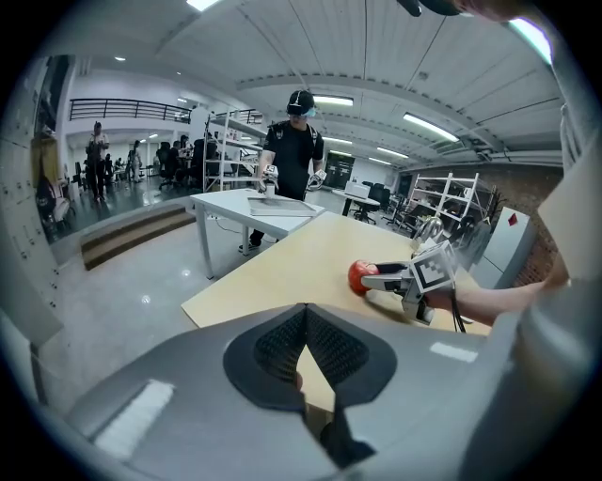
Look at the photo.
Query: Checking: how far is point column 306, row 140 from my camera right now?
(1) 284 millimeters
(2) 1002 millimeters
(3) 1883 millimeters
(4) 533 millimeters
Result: 2
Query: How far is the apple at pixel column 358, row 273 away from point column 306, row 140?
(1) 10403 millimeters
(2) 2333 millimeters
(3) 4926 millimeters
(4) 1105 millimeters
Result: 4
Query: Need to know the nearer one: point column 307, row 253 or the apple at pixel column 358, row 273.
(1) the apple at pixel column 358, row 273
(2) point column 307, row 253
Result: 1
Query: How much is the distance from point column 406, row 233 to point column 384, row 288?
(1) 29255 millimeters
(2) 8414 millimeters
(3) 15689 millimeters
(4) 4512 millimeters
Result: 4
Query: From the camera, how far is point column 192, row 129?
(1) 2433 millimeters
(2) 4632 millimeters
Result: 2
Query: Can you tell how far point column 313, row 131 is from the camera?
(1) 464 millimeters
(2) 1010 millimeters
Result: 2
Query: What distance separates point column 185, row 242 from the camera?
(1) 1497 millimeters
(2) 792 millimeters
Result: 1
